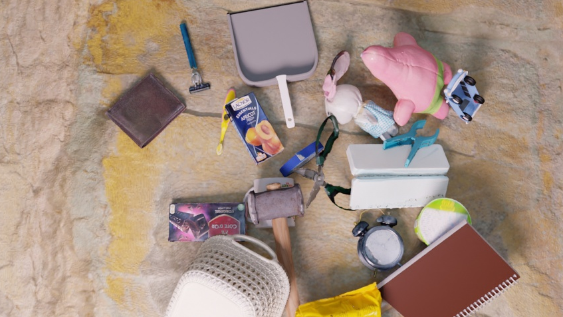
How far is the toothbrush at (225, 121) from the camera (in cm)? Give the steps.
Opposite edges: (232, 88), (216, 153)
True size parallel to the image plane ≈ 13.2 cm
Size in pixels = √((232 − 216)² + (153 − 88)²) = 67 px
Focal length ≈ 610 px
Distance = focal length × true size / size in pixels = 610 × 13.2 / 67 = 120.2 cm
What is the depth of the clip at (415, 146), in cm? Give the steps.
Opposite edges: (382, 148), (439, 130)
True size parallel to the image plane ≈ 11.3 cm
Size in pixels = √((439 − 382)² + (148 − 130)²) = 60 px
Distance = focal length × true size / size in pixels = 610 × 11.3 / 60 = 114.9 cm
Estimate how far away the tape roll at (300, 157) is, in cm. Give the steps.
Opposite edges: (279, 171), (316, 146)
True size parallel to the image plane ≈ 8.5 cm
Size in pixels = √((316 − 279)² + (171 − 146)²) = 45 px
Distance = focal length × true size / size in pixels = 610 × 8.5 / 45 = 115.2 cm
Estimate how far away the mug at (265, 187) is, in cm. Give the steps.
Opposite edges: (271, 177), (271, 228)
True size parallel to the image plane ≈ 9.6 cm
Size in pixels = 228 − 177 = 51 px
Distance = focal length × true size / size in pixels = 610 × 9.6 / 51 = 114.8 cm
